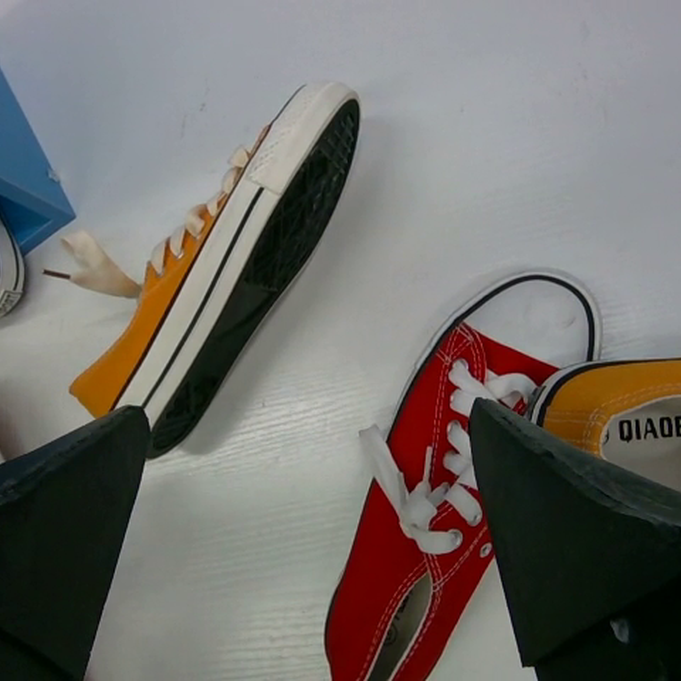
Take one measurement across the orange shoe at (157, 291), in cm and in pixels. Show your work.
Real size ~ 20.8 cm
Edge pixels: (82, 403), (287, 102)
Size in the image = sqrt((287 - 82)**2 + (403 - 102)**2) = 364 px
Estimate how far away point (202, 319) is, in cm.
29.5
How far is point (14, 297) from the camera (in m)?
0.39
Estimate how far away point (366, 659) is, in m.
0.27
